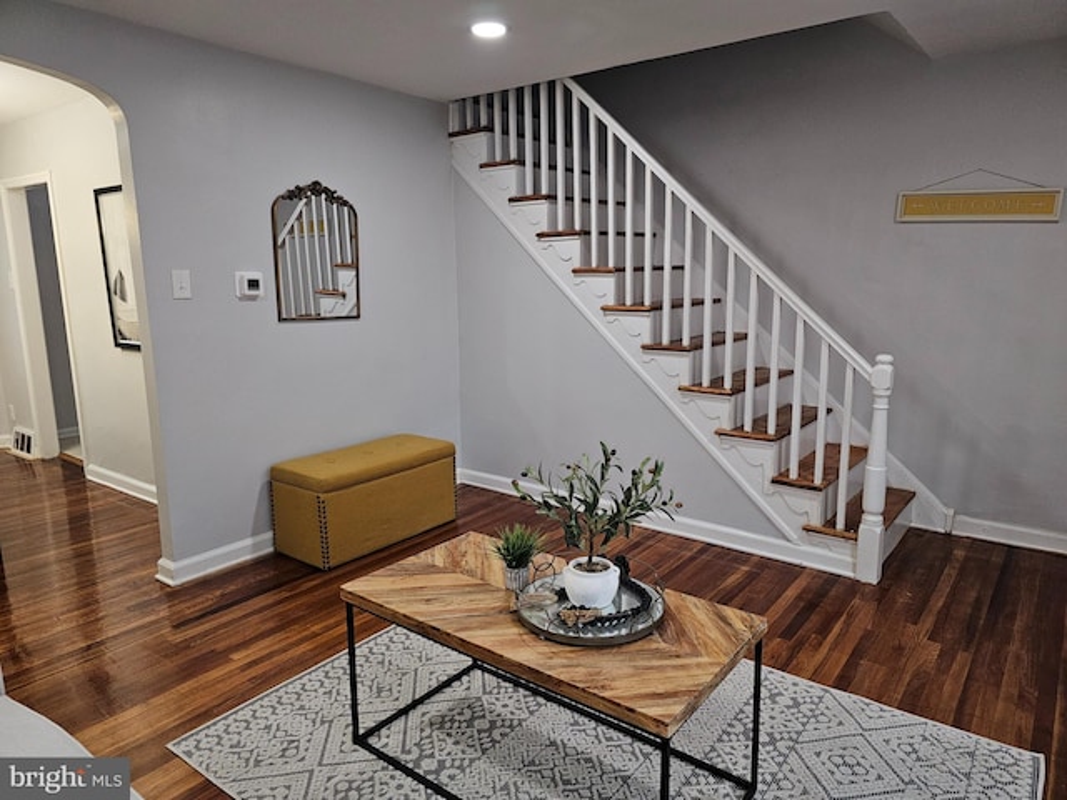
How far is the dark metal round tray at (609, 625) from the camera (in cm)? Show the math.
Edge pixels: (517, 608), (664, 614)
Real size ≈ 36.9 cm
Apparent size = √((664 - 517)² + (614 - 608)²) = 147 px
Focal length ≈ 720 px
Distance = focal length · real size / apparent size = 720 · 36.9 / 147 = 180.7 cm
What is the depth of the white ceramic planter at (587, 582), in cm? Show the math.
Edge pixels: (562, 582), (619, 582)
Real size ≈ 14.5 cm
Apparent size = 619 - 562 = 57 px
Distance = focal length · real size / apparent size = 720 · 14.5 / 57 = 183.2 cm
